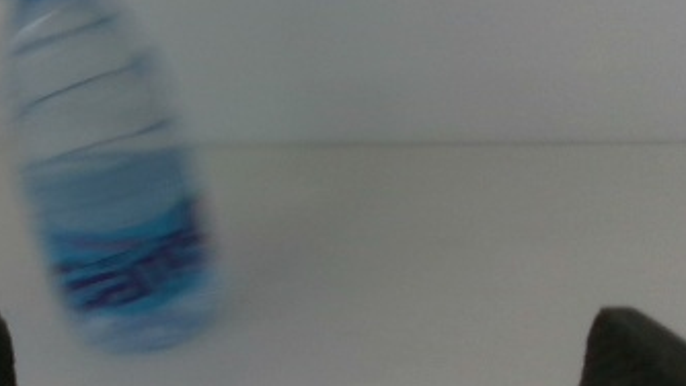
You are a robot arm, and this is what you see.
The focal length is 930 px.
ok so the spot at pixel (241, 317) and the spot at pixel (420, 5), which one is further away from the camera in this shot Farther: the spot at pixel (420, 5)
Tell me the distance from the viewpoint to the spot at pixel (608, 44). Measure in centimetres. I'd say 46.8 cm.
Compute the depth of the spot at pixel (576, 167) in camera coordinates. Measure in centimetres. 48.3 cm or so.
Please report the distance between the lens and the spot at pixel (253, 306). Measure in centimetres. It's about 39.8 cm away.
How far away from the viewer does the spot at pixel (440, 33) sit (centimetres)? Roughly 47.3 cm from the viewpoint.
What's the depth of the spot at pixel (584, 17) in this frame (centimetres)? About 46.2 cm from the camera.
